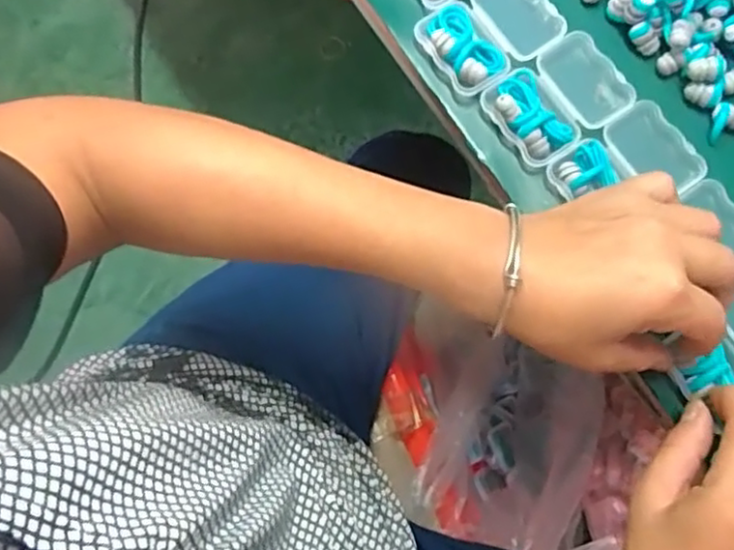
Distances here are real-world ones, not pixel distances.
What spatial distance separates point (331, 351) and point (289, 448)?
0.357 feet

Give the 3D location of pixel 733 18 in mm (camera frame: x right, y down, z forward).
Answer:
(206, -144, 350)

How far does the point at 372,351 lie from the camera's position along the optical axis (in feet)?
1.640

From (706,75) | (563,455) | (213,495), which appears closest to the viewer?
(213,495)

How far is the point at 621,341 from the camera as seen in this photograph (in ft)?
0.957

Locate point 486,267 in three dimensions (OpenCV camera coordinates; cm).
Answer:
(5.3, -0.4, 28.1)

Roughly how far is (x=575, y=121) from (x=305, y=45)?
0.968 meters

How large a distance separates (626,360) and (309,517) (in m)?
0.195

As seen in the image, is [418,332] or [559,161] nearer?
[559,161]

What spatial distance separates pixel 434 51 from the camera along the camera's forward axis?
0.372 m

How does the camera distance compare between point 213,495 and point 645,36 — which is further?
point 645,36

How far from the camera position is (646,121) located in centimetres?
35.8

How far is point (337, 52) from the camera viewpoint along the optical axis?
1.227m

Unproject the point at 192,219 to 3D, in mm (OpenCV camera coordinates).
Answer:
(-75, -25, 294)

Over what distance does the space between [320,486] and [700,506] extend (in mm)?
209

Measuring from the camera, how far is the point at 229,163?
0.295 m

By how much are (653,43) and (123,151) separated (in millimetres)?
293

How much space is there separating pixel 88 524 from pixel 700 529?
243 millimetres

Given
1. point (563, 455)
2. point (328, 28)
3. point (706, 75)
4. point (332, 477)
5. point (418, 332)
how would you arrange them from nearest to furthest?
1. point (706, 75)
2. point (332, 477)
3. point (563, 455)
4. point (418, 332)
5. point (328, 28)

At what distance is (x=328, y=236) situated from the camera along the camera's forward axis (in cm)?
28.7

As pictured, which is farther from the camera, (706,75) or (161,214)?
(706,75)

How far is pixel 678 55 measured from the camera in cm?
35.8

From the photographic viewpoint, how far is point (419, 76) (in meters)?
0.382
